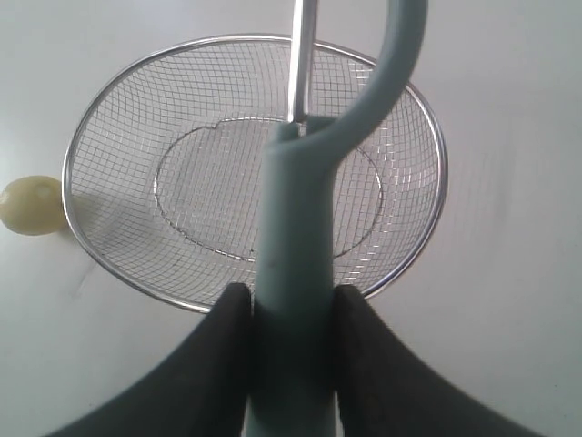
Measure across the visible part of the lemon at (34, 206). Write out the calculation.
Actual size ≈ 5.5 cm
Opposite edges: (33, 176), (35, 236)
Size in the image = √((35 - 33)² + (236 - 176)²) = 60 px
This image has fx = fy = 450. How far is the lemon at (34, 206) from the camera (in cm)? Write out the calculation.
Distance = focal length · actual size / size in the image = 450 · 5.5 / 60 = 41.2 cm
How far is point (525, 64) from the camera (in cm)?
35.1
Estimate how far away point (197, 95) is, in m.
0.414
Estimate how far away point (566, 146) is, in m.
0.324
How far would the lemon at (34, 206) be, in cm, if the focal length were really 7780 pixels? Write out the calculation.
Distance = focal length · actual size / size in the image = 7780 · 5.5 / 60 = 713.2 cm
